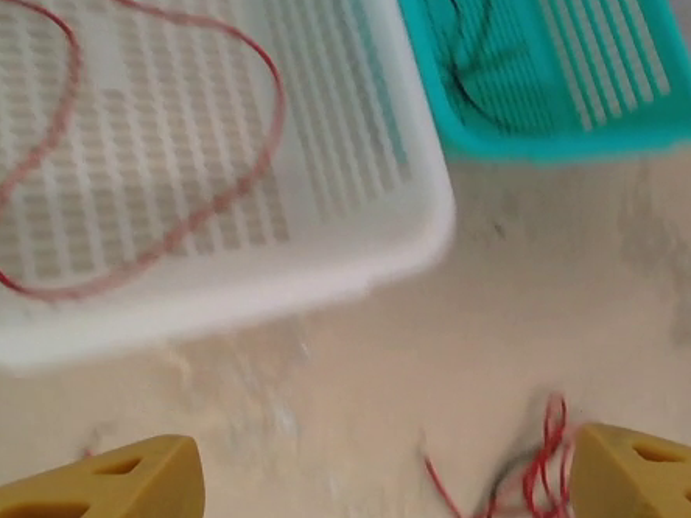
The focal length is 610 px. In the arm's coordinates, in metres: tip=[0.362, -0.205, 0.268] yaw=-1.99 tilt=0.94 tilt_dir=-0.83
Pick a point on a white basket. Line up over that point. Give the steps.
White basket: pixel (414, 231)
Spot straight below the gripper: (135, 466)
Offset right in the image ≈ 0.100 m
Offset up in the image ≈ 0.110 m
Image right, in the arm's axes = (cos(yaw), sin(yaw)) = (cos(-1.99), sin(-1.99)) = (-0.407, -0.913)
Image up, in the arm's axes = (-sin(yaw), cos(yaw)) = (0.913, -0.407)
Move = offset right × image right + offset up × image up = 0.100 × (-0.407, -0.913) + 0.110 × (0.913, -0.407) = (0.060, -0.136) m
Target = tip + move = (0.362, -0.205) + (0.060, -0.136) = (0.422, -0.341) m
Length of the move = √(0.060² + (-0.136)²) = 0.149 m
Lined up already (within 0.02 m)? 0.149 ≥ 0.02, so no
